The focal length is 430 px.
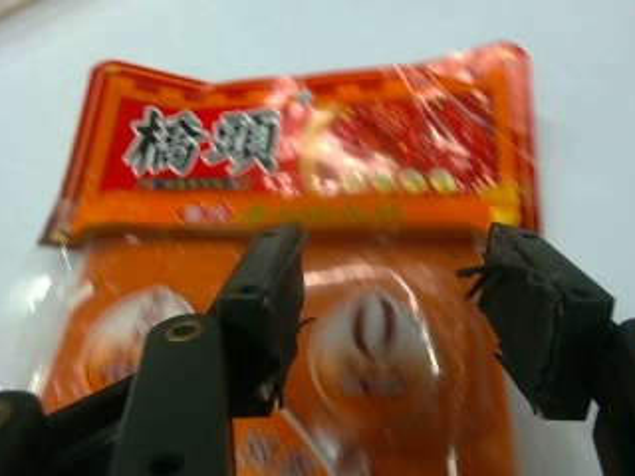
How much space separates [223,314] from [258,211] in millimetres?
99

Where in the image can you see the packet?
[310,260]

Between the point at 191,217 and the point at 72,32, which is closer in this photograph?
the point at 191,217

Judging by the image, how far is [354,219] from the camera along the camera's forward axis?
0.160 meters

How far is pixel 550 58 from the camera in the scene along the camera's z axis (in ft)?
0.707

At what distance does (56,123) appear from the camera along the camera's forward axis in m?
0.232

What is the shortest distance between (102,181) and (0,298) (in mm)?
62

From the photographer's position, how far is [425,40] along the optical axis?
9.08 inches

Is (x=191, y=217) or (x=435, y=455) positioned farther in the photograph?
(x=191, y=217)

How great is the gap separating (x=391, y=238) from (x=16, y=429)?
0.123 m

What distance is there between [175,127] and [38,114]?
0.089m

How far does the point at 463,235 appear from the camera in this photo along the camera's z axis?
5.99 inches

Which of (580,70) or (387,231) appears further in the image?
(580,70)

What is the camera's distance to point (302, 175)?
0.181 meters

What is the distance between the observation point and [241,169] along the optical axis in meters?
0.189

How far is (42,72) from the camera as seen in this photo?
0.836 feet

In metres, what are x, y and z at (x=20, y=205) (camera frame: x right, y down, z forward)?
(-0.137, -0.015, 0.209)

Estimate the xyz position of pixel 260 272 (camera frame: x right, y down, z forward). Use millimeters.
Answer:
(-10, 6, 82)
